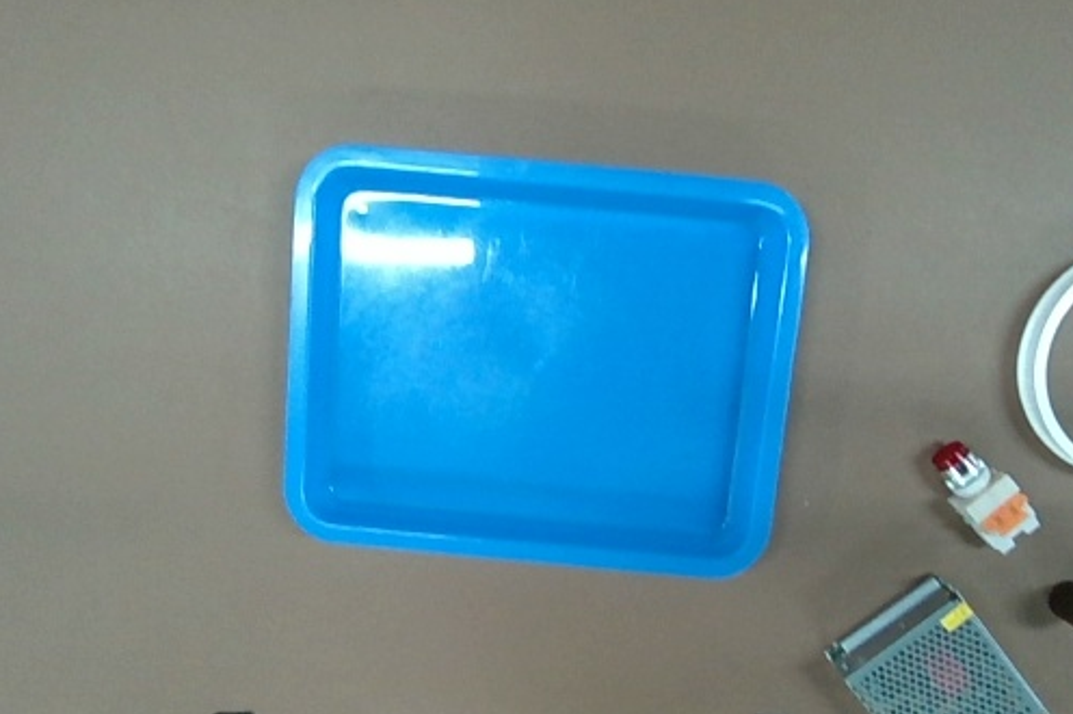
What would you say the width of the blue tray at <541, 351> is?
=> ~13.1 inches
